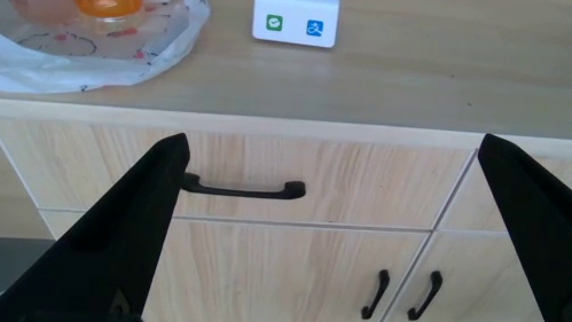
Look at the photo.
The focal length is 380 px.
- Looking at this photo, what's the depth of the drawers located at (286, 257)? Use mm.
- 478 mm
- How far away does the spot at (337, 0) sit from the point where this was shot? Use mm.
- 401 mm
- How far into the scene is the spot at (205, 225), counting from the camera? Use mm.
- 439 mm
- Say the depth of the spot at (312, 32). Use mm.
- 418 mm
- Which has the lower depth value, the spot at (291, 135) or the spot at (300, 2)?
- The spot at (291, 135)
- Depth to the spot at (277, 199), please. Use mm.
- 404 mm
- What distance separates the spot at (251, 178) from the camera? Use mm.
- 381 mm
